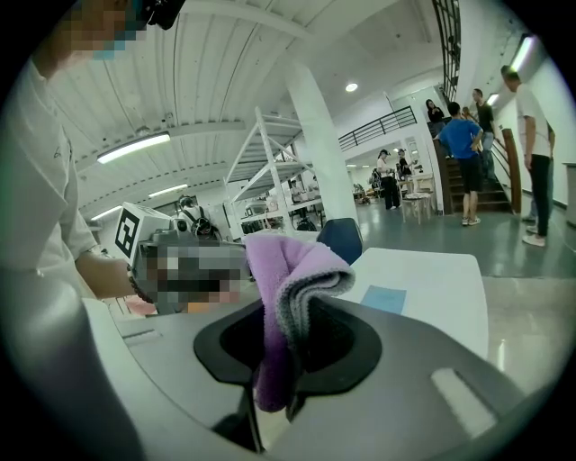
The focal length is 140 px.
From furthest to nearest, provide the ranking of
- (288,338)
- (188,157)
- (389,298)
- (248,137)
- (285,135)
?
(188,157) > (285,135) > (248,137) > (389,298) > (288,338)

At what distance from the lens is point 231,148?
303.0cm

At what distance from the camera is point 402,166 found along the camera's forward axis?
2.63m

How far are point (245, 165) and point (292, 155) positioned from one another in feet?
3.42

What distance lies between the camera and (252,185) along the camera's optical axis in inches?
64.20

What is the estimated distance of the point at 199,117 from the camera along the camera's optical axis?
1.64 m

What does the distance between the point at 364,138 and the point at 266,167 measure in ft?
20.67

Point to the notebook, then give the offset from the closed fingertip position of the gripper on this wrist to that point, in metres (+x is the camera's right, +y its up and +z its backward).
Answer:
(384, 298), offset (0.356, -0.205, -0.295)

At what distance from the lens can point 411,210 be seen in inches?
95.47

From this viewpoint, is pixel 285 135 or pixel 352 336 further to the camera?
pixel 285 135

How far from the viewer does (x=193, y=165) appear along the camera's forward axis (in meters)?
3.15

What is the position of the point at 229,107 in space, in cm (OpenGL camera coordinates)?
(-98.4, 198.3, -169.8)

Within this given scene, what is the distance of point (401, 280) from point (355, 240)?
61.4cm

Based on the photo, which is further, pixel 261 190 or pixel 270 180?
pixel 261 190

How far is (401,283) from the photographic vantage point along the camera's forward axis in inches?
17.25

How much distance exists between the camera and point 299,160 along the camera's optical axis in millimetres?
1256

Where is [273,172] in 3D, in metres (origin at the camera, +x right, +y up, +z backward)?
(-0.131, 0.465, -1.092)
